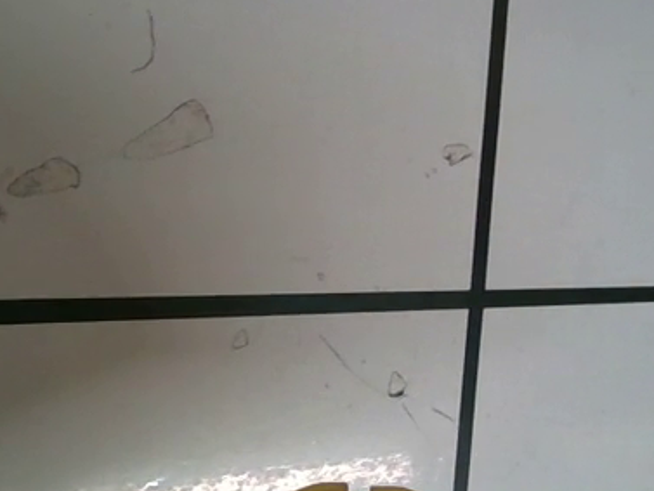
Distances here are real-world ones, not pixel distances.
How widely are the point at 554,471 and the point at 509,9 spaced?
105 mm

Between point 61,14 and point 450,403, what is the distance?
0.10 m

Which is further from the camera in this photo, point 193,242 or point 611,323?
point 611,323

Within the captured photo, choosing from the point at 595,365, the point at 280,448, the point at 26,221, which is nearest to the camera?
the point at 26,221

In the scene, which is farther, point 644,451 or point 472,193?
point 644,451

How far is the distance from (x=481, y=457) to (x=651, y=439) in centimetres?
5.5

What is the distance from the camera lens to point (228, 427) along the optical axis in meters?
0.12

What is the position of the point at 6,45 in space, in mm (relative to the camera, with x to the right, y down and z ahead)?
(-48, -30, 104)

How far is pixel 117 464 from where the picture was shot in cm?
11.7

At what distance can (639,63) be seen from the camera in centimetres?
15.7

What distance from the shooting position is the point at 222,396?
0.12 m

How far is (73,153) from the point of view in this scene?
0.11 meters

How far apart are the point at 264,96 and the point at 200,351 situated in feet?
0.15

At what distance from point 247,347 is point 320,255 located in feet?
0.07

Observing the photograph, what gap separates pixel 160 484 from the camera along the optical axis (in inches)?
4.76

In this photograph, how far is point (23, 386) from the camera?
110 mm

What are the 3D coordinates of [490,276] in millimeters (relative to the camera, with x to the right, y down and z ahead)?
(35, 7, 146)

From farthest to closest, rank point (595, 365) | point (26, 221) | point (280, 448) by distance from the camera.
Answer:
1. point (595, 365)
2. point (280, 448)
3. point (26, 221)

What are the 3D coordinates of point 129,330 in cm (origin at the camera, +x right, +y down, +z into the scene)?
(-3.3, 1.4, 11.6)

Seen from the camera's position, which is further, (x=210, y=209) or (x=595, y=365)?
(x=595, y=365)

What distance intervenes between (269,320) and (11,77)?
5.8 centimetres

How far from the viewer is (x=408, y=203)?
13.5 cm

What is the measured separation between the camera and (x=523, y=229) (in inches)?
5.82
